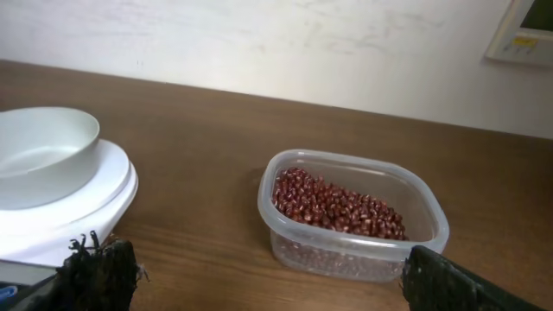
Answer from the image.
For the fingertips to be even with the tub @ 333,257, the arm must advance 105mm.
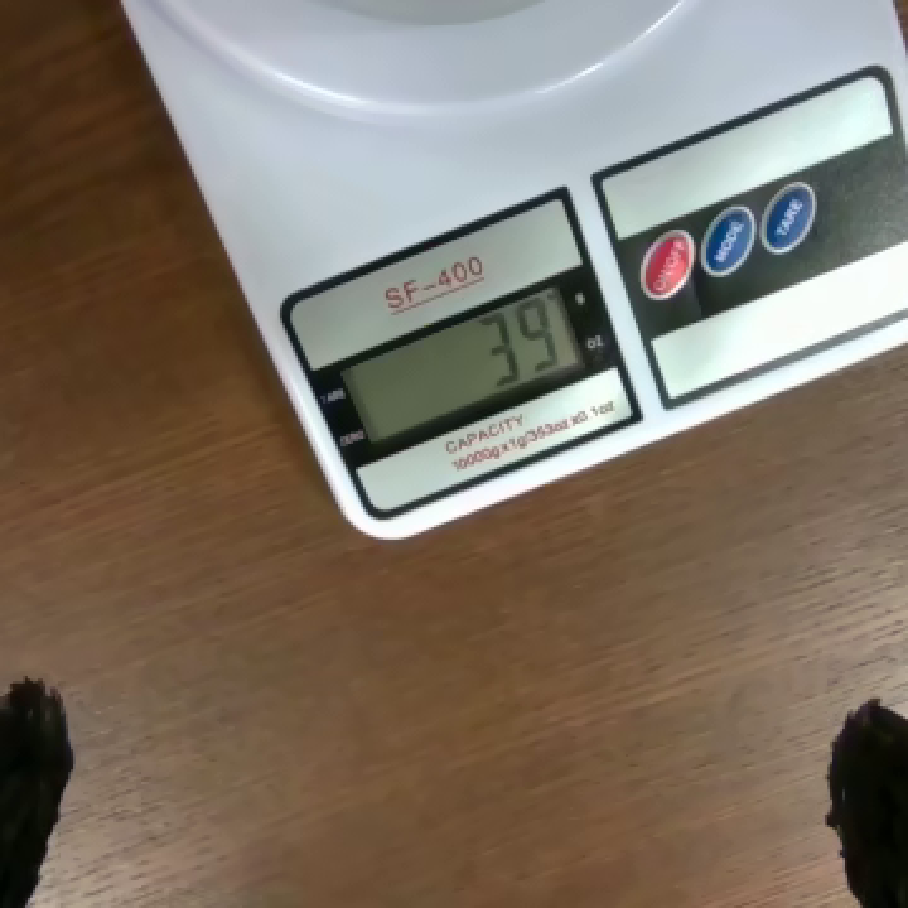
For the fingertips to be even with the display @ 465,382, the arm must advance 105mm.
